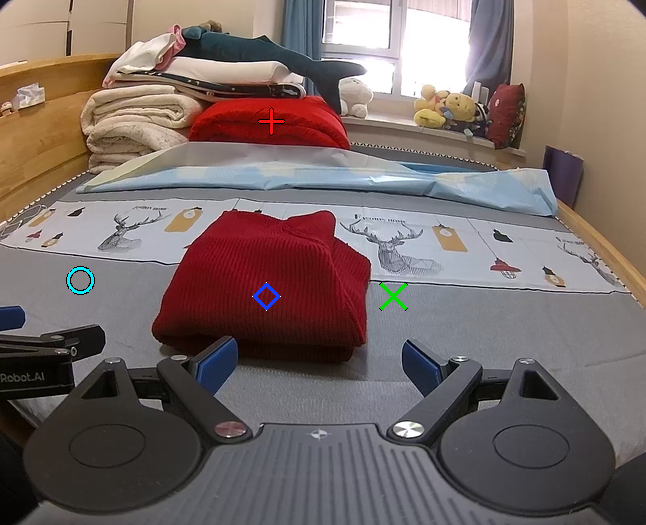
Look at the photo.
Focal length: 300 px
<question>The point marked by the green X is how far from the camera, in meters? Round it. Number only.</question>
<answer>0.48</answer>
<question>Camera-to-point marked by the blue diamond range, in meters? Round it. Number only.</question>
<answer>0.34</answer>
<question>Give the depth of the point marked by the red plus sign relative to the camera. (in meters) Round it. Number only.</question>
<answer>0.94</answer>
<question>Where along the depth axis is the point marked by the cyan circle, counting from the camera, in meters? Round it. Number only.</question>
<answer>0.47</answer>
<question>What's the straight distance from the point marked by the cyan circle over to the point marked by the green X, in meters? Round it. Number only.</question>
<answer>0.60</answer>
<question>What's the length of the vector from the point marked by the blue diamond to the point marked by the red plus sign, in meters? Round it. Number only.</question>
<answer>0.81</answer>
